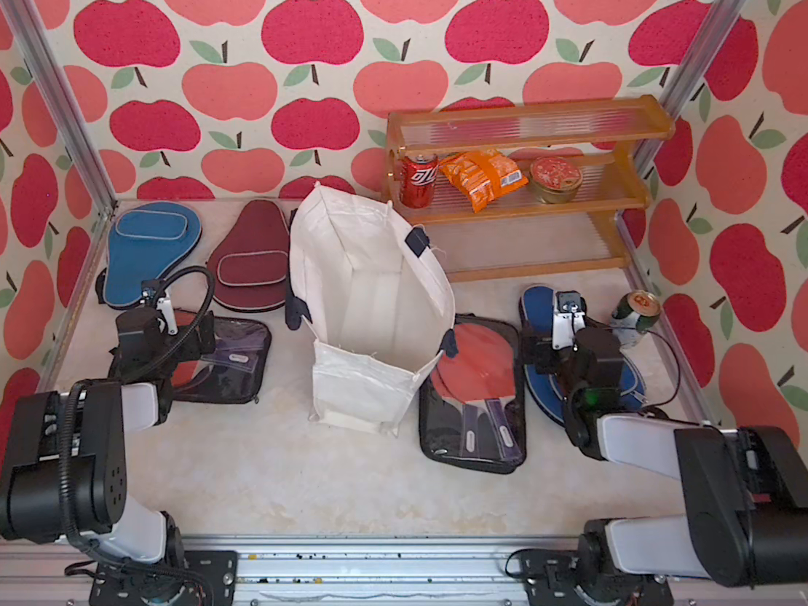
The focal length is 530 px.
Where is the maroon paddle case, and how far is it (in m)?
(250, 258), 1.067 m
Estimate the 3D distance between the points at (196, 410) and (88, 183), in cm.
59.3
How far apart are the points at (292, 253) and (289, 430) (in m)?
0.306
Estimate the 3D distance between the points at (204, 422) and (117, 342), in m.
0.261
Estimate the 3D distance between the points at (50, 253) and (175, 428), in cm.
43.6
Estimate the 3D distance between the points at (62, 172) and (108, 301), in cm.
30.0
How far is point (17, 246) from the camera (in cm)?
92.7
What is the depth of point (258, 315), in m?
1.028
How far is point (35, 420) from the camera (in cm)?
48.8
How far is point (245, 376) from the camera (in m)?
0.919
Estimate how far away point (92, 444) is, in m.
0.475
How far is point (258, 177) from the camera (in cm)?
123.2
